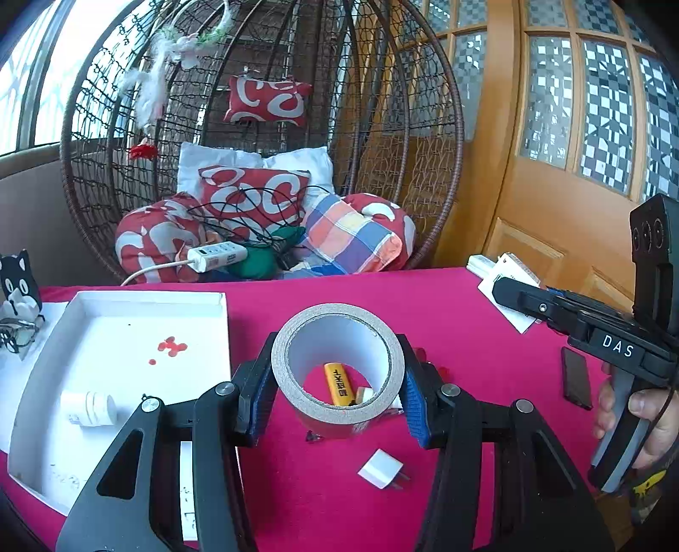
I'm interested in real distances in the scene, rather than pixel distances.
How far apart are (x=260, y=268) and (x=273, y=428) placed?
1.181ft

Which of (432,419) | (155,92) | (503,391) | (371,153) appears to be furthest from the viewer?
(371,153)

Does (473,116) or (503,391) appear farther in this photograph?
(473,116)

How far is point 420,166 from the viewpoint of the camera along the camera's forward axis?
0.722 meters

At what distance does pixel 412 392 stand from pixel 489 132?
0.807 metres

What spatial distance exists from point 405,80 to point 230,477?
96.2 centimetres

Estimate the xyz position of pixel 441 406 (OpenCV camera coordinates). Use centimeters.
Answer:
(3.4, 4.1, 7.1)

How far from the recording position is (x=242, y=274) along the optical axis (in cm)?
51.9

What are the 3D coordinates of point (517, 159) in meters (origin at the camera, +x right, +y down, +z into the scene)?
(0.516, -0.334, 0.553)

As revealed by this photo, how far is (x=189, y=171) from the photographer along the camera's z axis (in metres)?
0.713

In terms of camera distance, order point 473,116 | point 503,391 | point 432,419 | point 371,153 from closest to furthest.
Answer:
point 432,419
point 503,391
point 473,116
point 371,153

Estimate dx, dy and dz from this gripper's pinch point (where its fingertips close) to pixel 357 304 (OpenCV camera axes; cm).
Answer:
(3.7, 1.1, 31.5)

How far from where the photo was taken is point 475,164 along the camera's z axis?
65.4 centimetres

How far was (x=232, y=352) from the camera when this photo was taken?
30.2 cm

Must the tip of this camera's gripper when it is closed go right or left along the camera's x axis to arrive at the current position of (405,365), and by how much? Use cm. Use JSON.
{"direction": "right", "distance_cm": 2.6}

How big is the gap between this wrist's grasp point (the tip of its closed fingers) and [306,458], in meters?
0.153

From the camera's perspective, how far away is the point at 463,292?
549 millimetres

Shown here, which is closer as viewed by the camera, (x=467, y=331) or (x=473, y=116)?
(x=467, y=331)

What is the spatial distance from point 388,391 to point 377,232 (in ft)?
1.677

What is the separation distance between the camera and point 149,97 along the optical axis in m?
0.360

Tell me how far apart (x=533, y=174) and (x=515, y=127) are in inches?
6.10

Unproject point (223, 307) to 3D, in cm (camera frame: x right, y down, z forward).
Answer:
(-14.4, 3.8, 31.5)

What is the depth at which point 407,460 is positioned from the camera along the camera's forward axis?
209 millimetres

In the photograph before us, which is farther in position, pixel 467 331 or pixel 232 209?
pixel 232 209

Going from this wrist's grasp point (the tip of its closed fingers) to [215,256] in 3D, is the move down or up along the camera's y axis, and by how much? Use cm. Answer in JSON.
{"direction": "up", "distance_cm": 7.5}

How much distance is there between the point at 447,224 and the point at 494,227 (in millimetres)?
161

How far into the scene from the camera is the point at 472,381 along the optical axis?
316 mm
